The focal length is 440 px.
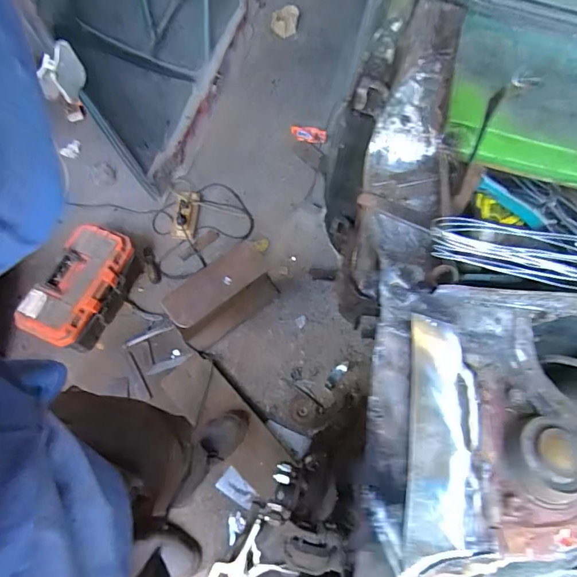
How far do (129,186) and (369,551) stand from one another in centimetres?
159.0

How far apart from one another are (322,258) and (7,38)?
4.612 feet

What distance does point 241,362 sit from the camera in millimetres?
1454

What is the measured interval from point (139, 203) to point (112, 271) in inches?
16.23

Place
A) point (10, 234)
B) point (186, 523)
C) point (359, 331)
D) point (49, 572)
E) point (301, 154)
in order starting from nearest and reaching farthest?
1. point (49, 572)
2. point (10, 234)
3. point (186, 523)
4. point (359, 331)
5. point (301, 154)

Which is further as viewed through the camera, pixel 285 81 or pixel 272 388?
pixel 285 81

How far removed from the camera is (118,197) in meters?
1.699

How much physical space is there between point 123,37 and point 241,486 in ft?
4.658

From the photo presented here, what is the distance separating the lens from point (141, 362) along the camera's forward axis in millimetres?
1456

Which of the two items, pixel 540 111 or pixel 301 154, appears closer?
pixel 540 111

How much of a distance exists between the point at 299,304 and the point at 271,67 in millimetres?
1106

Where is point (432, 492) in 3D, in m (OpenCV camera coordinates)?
(0.121, 0.171, 0.366)

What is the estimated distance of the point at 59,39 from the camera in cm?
106.6

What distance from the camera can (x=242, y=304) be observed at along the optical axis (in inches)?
61.58

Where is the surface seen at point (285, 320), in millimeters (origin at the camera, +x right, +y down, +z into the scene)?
(-11, 113, 1522)

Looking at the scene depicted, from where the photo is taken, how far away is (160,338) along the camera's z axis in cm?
148.6

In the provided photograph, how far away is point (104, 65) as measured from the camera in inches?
50.96

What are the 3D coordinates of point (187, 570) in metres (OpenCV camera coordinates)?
(-0.276, 0.773, 1.192)

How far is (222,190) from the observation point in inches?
69.10

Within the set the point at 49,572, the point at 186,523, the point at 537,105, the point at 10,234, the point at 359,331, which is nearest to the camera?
the point at 49,572

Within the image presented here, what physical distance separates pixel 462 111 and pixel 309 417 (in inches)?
43.35

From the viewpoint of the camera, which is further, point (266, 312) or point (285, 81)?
point (285, 81)

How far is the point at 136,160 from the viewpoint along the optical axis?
1.570m
